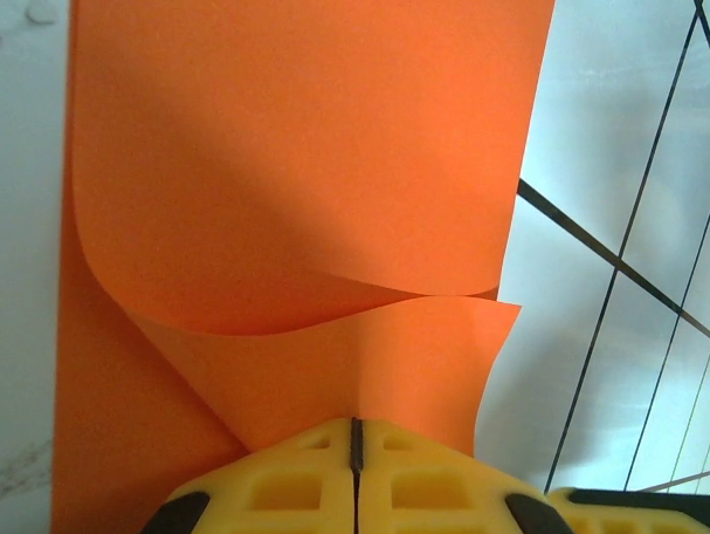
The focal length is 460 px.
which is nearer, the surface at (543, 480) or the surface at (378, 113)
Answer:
the surface at (378, 113)
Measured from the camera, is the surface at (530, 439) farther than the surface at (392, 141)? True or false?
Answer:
true
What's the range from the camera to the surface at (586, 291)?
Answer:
6.2 in
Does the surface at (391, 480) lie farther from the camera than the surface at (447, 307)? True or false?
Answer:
false
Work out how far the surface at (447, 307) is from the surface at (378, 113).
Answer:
1.8 in
